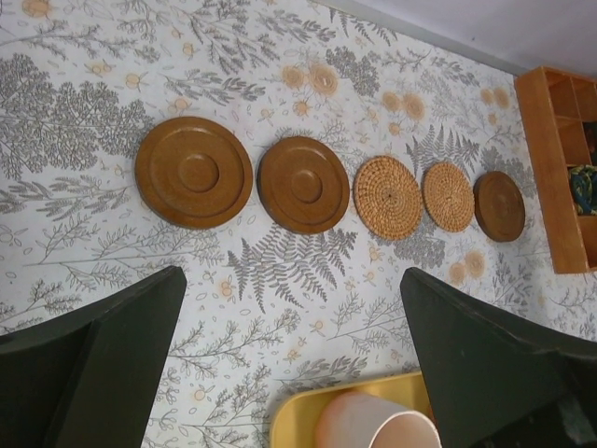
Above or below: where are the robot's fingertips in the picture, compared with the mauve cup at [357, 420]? above
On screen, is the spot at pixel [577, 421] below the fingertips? yes
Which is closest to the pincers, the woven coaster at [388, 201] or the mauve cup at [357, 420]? the mauve cup
